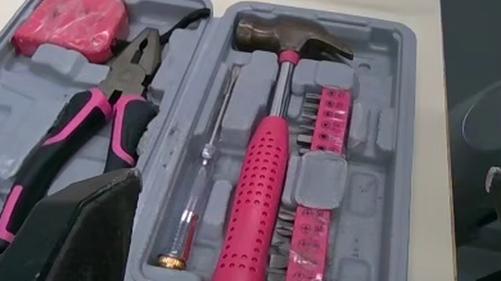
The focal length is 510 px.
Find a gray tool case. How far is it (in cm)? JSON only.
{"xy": [1, 96], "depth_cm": 28.7}
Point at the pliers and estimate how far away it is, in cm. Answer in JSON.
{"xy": [118, 99], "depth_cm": 26.9}
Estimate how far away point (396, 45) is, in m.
0.31
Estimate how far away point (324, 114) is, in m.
0.27
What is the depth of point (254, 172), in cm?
24.4
